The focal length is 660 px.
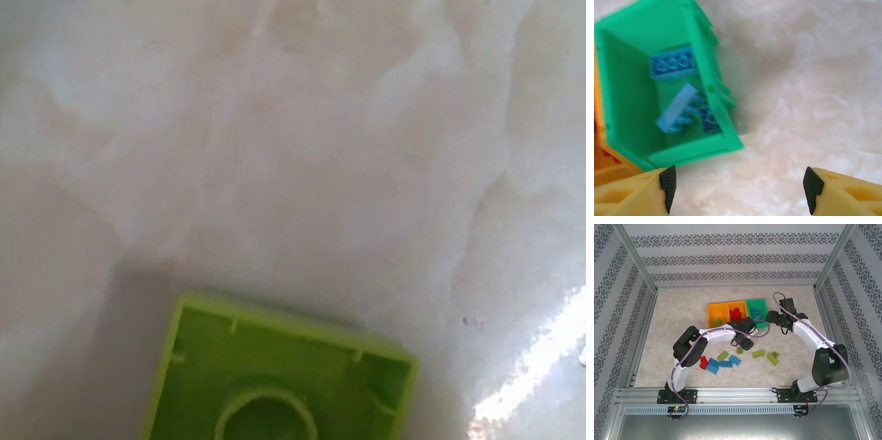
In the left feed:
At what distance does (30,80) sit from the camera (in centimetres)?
8.9

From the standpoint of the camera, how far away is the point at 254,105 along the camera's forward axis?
94 mm

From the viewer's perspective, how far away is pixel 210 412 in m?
0.088

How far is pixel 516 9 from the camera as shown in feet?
0.320

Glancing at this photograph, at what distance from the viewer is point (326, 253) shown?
0.096 m

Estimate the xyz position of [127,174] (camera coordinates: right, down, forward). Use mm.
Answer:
(-24, -6, 92)

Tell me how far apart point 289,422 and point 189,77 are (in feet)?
0.162

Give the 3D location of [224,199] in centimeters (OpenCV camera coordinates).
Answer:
(-1.0, -0.3, 9.4)

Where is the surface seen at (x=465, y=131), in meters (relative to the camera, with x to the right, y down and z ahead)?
(0.024, -0.012, 0.098)

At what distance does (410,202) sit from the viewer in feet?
0.319

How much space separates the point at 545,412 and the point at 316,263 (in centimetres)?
4.1

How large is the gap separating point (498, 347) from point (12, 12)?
85 millimetres

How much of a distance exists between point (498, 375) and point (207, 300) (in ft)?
0.148

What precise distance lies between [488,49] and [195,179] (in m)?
0.045

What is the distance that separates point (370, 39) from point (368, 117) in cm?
1.1

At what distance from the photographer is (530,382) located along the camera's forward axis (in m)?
0.101

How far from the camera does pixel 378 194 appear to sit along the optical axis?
97 mm

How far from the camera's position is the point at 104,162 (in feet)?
0.300
